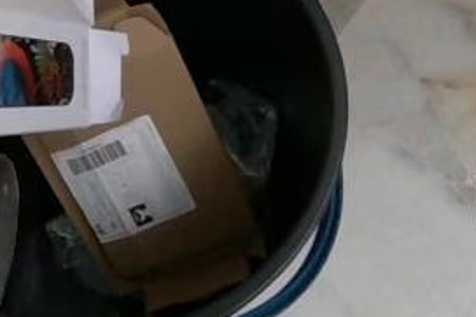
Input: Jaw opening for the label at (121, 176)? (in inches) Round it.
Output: That'd be about 3 inches.
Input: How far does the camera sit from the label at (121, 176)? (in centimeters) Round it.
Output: 57 centimeters, roughly.
